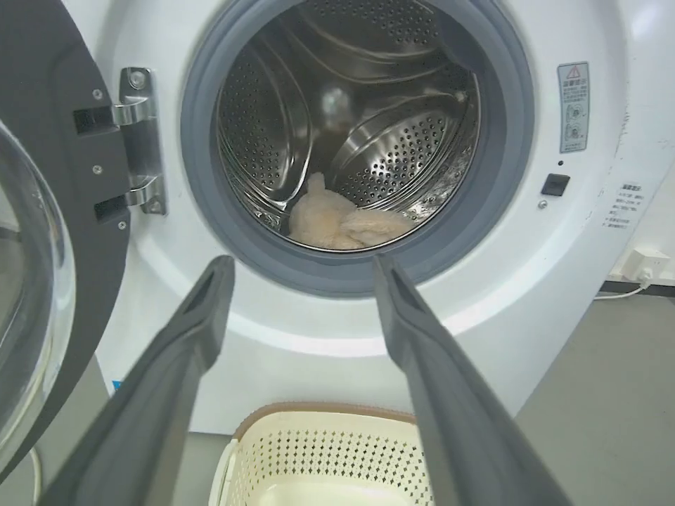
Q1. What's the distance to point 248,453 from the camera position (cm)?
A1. 44.6 cm

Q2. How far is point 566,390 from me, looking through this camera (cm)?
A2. 76.2 cm

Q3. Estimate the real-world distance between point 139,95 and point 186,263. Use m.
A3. 0.184 m

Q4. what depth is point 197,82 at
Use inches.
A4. 11.5 in

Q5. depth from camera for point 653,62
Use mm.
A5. 285 mm

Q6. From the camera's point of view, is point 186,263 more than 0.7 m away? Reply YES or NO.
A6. NO

